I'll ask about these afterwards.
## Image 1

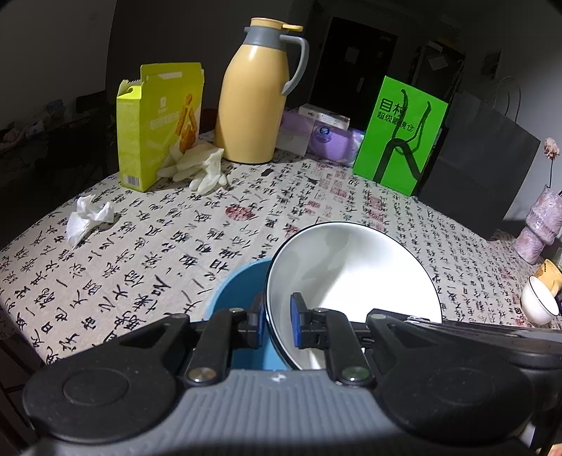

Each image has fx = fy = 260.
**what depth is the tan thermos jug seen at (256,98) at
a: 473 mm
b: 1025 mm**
a

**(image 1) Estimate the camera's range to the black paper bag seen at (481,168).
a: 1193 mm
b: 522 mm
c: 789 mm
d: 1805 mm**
b

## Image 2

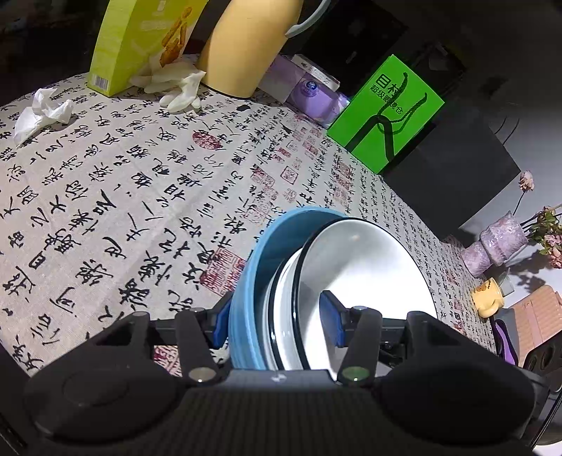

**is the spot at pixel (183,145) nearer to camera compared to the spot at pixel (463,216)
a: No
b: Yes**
b

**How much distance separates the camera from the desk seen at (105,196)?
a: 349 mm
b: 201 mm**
b

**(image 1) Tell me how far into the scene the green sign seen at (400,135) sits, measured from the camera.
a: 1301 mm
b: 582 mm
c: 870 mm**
b

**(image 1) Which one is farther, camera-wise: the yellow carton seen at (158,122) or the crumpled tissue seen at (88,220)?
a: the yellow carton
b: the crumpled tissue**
a

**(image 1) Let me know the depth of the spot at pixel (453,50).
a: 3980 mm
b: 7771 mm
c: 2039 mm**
c

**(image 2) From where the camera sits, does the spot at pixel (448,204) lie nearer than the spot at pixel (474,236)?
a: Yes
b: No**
a

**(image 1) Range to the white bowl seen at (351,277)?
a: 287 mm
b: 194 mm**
b

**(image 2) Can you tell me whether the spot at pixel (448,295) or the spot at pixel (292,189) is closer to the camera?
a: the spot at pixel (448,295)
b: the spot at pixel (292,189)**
b

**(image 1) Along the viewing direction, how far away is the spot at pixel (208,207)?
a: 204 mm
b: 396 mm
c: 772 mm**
b

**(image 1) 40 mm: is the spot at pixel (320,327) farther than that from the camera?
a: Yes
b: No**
a

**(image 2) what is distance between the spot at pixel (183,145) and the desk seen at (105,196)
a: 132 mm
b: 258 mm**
a

